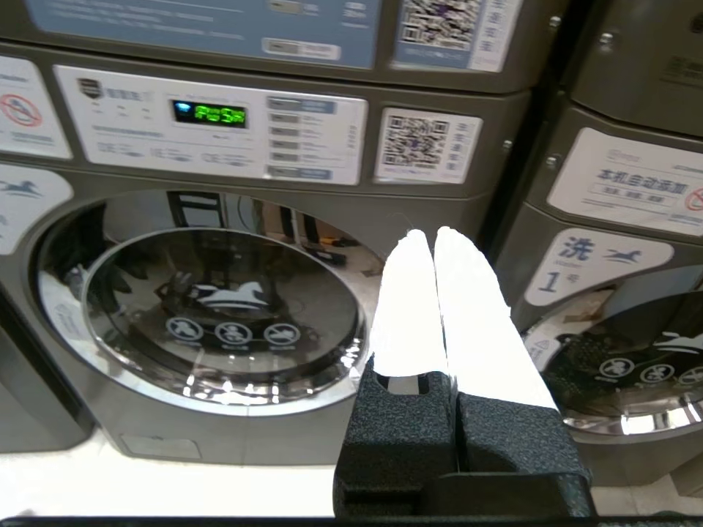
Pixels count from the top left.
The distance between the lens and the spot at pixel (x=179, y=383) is 86.1 cm.
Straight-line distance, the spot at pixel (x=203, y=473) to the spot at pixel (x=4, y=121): 91.1 cm.
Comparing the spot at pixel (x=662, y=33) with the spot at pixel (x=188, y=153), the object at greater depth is the spot at pixel (x=188, y=153).
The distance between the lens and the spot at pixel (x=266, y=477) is 115.0 cm.
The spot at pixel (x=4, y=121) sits 49.1 cm from the camera.
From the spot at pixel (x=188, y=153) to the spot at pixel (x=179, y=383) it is 50.1 cm.
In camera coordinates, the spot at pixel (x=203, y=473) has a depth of 114.7 cm.
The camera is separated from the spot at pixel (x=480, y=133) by 48.9 cm.
